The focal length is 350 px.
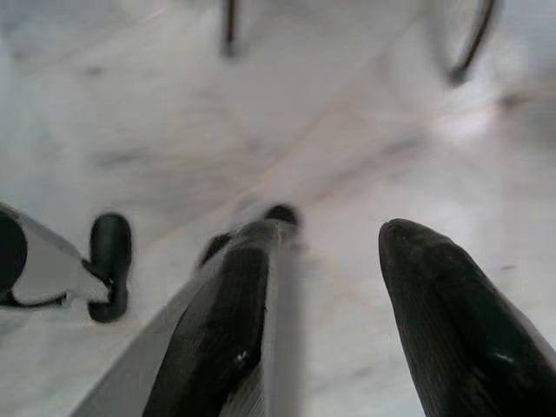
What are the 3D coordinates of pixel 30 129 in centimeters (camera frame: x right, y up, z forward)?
(-50.9, 15.4, 73.9)

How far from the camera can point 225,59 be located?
2.115 ft

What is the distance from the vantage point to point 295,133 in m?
0.63

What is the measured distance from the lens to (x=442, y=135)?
2.010 ft

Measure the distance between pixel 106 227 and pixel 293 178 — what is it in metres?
0.33

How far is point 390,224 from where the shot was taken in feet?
0.33

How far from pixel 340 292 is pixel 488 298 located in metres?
0.56

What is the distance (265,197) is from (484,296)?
549 mm

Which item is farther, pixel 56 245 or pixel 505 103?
pixel 505 103

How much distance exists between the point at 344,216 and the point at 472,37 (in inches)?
13.74

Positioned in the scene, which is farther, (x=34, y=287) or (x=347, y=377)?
(x=347, y=377)

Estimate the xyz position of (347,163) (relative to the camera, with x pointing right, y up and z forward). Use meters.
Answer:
(0.128, 0.071, 0.627)

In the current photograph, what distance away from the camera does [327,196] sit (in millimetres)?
601

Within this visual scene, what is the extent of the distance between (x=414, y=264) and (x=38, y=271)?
15.95 inches

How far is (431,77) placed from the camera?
1.972 ft

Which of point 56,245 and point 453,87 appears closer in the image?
point 56,245

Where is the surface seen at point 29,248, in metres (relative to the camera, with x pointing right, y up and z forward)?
(-0.241, -0.044, 0.348)

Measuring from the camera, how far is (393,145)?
61.9 centimetres

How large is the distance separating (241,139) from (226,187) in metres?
0.09

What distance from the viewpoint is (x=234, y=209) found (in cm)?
61.4

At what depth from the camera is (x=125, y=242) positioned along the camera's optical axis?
606mm
